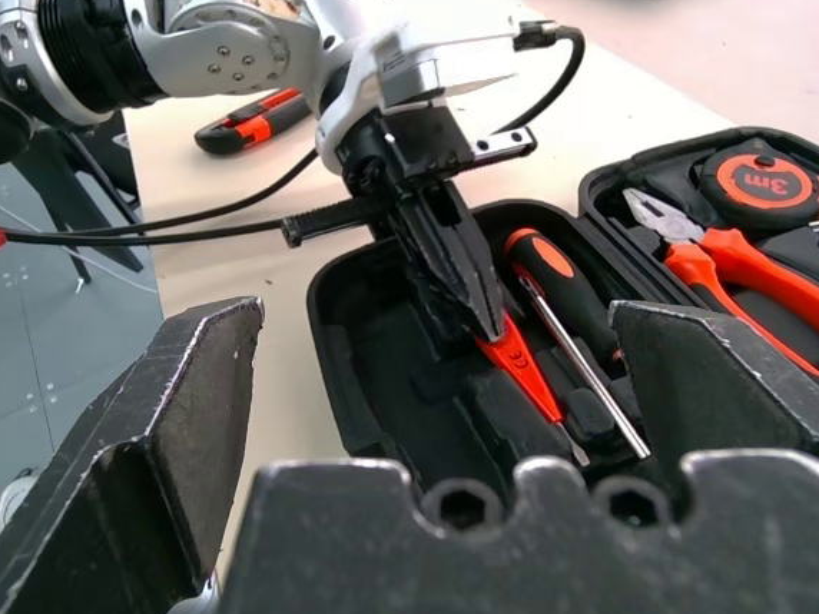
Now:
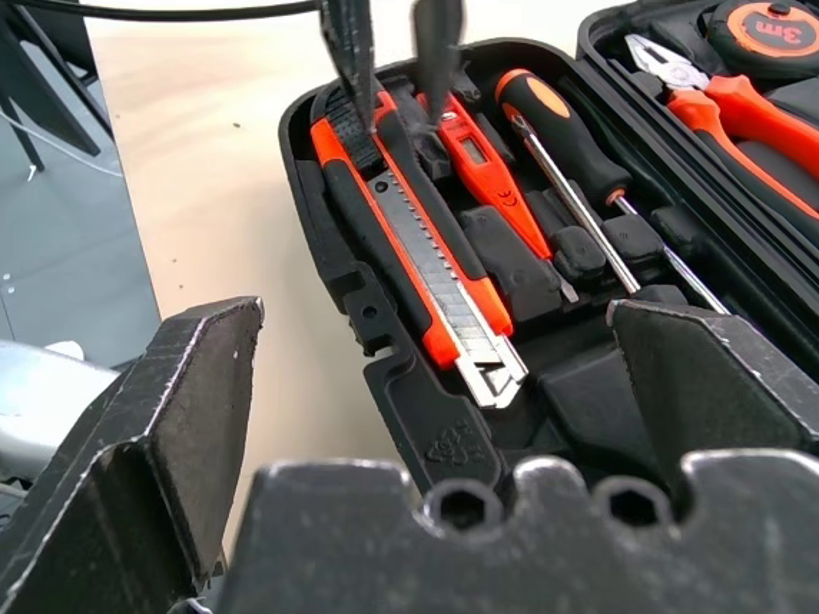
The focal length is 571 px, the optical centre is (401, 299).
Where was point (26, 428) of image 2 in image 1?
hidden
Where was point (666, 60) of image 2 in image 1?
[662, 213]
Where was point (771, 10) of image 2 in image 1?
[757, 162]
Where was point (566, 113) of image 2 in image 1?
[570, 272]
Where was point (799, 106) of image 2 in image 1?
[792, 257]
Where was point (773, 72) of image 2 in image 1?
[764, 222]
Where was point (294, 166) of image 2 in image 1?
[320, 332]
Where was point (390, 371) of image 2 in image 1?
hidden
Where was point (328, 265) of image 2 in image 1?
[352, 435]
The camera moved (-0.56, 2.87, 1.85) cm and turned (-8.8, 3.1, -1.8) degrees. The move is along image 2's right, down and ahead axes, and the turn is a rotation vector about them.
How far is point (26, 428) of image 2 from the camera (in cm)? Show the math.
In image 1: hidden, so can't triangulate
Estimated depth ≈ 32.3 cm
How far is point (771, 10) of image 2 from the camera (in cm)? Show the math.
In image 1: (757, 162)
Lens distortion: small
Without the rotation = (757, 162) rotated by (8.8, -3.1, 1.8) degrees = (737, 82)
Disparity in y = 82 − 10 = 72 px
Pixels from centre = 82 − 299 = -217 px
Depth = (focal length × move down − pixels from centre × move ahead) ÷ disparity = (571 × 2.87 − (-217) × 1.85) ÷ 72 = (1638.77 − (-401.45)) ÷ 72 = 2040.22 ÷ 72 = 28.3 cm
